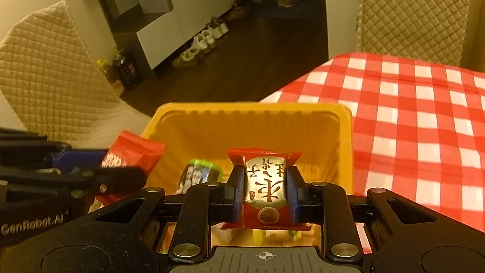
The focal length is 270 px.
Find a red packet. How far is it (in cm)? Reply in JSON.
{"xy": [265, 205], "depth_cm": 11.6}
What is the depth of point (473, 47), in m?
0.95
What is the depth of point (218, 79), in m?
1.85
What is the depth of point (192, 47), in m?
2.11
